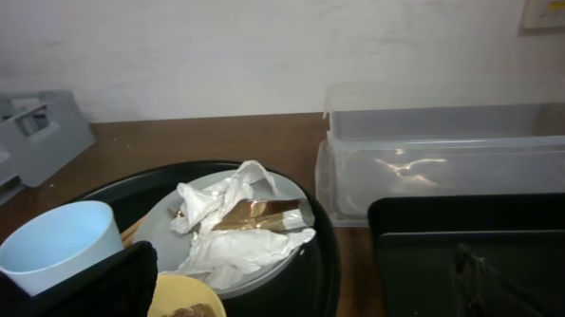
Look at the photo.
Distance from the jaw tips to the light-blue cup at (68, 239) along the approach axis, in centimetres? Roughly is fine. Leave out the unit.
14
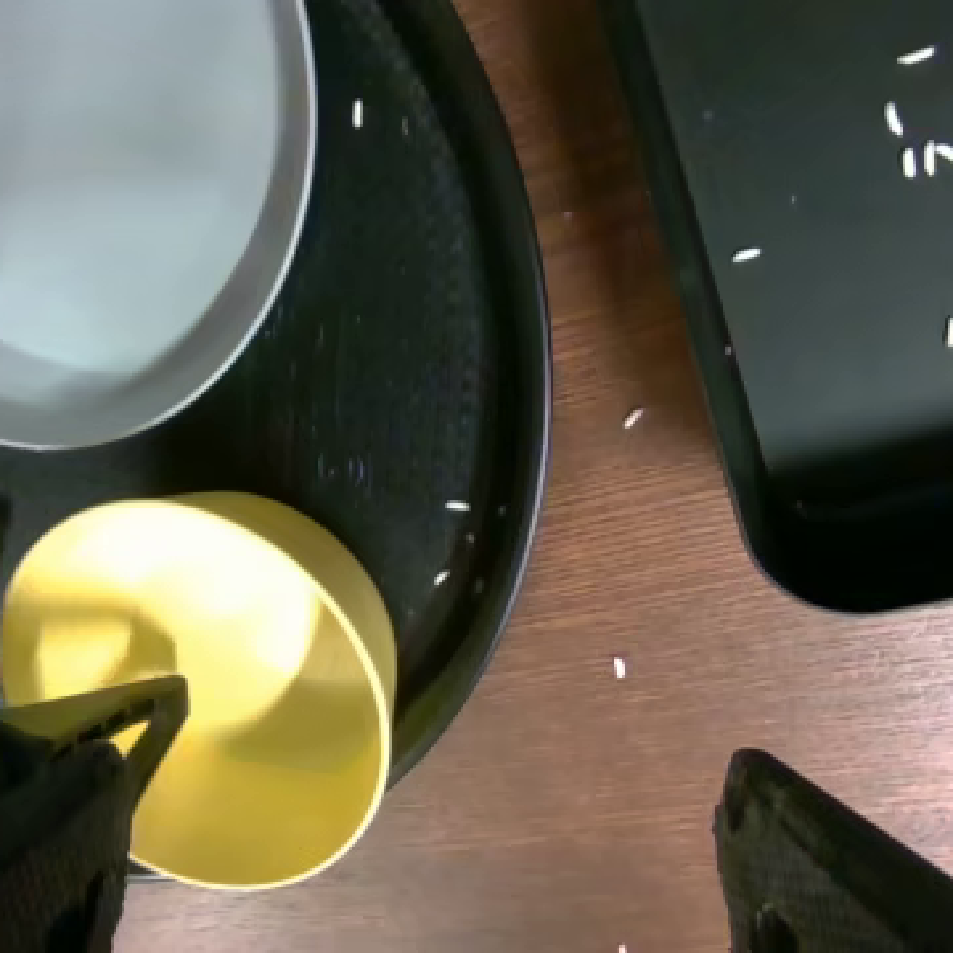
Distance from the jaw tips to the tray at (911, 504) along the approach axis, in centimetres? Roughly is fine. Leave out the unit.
12
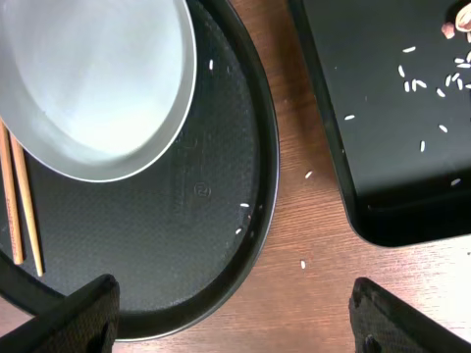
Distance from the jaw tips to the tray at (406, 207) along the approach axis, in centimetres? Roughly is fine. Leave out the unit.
12
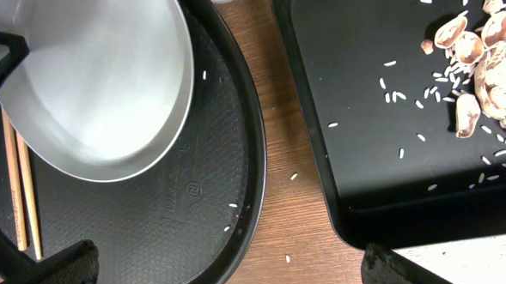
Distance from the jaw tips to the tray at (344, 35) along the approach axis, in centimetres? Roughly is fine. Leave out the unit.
13
